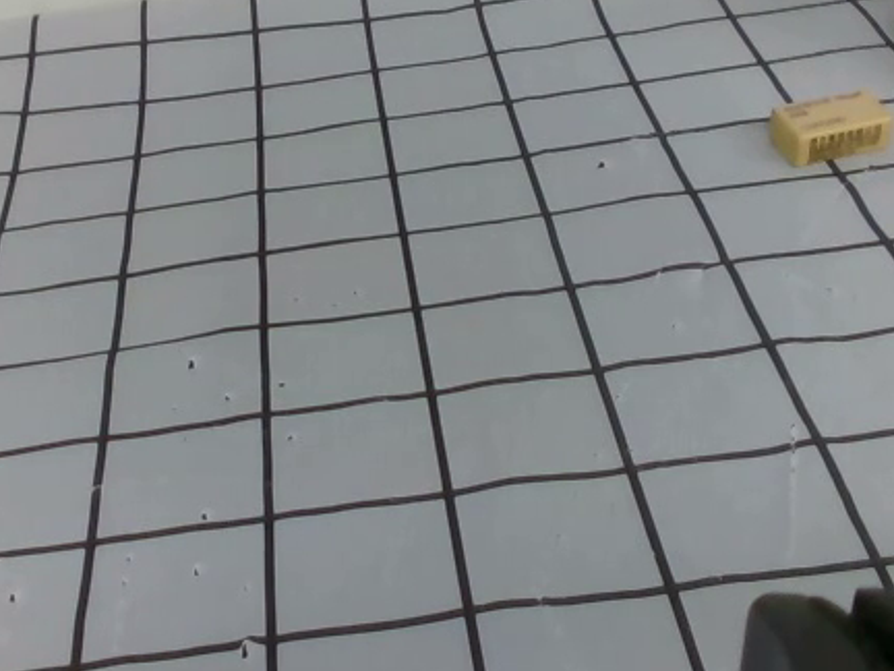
Give me the depth of the object at (832, 129). -> Approx. 42.5 centimetres.
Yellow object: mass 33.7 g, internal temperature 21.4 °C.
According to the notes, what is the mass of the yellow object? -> 33.7 g
How about the object at (832, 129), does it exceed 4 centimetres across? -> No.
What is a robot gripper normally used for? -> Grasping and moving objects
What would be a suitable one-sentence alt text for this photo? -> A small yellow block with a slotted side rests on a pale surface marked with a grid of dark lines.
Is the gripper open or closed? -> It can't be told for certain, because only dark tips at the bottom right corner are in view.
